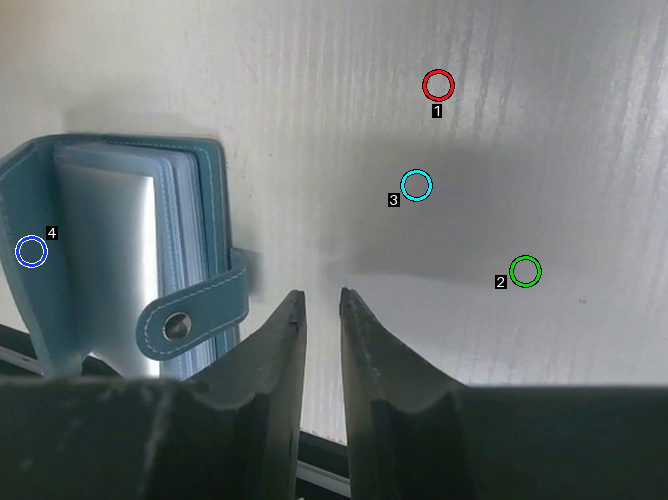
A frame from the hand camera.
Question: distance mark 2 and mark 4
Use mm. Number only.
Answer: 173

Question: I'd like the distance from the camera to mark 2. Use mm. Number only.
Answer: 137

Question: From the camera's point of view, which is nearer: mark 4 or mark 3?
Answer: mark 3

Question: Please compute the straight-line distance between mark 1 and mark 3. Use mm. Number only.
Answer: 30

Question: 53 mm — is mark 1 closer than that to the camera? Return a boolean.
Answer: false

